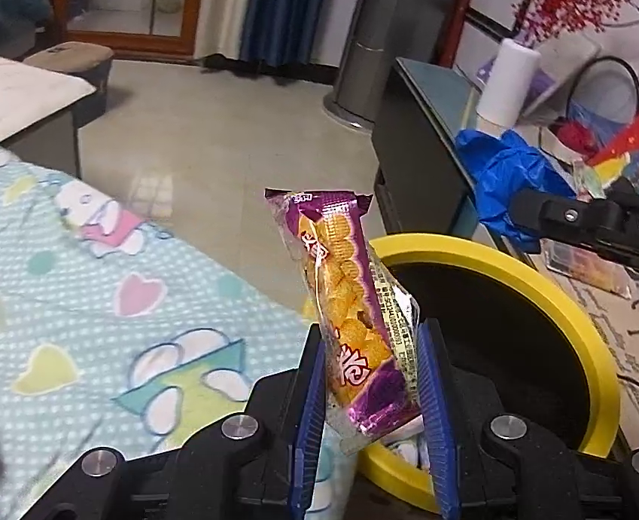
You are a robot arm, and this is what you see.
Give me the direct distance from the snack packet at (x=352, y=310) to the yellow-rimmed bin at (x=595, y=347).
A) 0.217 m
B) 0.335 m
B
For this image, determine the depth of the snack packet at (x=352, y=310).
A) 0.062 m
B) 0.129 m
B
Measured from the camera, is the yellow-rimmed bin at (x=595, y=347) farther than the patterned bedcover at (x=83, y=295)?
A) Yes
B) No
A
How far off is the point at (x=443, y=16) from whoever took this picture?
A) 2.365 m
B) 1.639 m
B
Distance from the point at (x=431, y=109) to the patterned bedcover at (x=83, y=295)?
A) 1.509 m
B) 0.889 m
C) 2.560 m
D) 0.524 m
B
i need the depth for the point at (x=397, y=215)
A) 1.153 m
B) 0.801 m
A
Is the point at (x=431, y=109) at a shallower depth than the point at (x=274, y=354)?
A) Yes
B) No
B
